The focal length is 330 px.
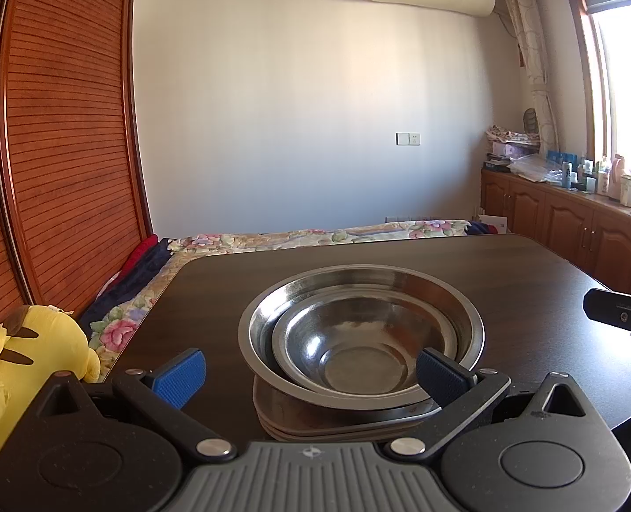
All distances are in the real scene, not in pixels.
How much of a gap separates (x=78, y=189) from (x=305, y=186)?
60.63 inches

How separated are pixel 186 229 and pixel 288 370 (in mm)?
2251

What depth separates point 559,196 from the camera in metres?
1.343

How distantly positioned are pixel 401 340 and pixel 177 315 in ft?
0.931

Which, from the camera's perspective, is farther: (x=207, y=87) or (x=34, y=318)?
(x=207, y=87)

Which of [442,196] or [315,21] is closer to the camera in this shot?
[315,21]

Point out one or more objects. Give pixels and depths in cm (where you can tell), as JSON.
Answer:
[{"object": "larger steel bowl", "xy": [464, 318], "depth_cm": 20.4}, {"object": "small shiny steel bowl", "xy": [354, 344], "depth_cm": 25.4}, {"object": "dark wooden table", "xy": [509, 270], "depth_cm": 44.1}, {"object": "yellow plush toy", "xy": [15, 366]}]

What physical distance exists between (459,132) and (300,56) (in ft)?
3.983

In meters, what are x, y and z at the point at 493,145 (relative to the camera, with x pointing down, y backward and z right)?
(-0.801, -1.992, 1.252)

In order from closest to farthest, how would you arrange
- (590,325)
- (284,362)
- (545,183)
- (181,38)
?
(284,362) < (590,325) < (545,183) < (181,38)

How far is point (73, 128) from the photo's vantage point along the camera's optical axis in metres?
0.764

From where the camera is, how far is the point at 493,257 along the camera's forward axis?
488mm

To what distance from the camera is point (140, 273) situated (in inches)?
41.25

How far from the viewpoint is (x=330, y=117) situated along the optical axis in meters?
2.032

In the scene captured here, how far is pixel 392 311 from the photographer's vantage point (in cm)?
25.7

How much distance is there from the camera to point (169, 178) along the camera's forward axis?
211.2cm

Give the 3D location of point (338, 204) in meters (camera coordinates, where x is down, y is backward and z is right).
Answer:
(-0.350, -2.235, 0.156)

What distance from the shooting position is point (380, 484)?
0.047 meters
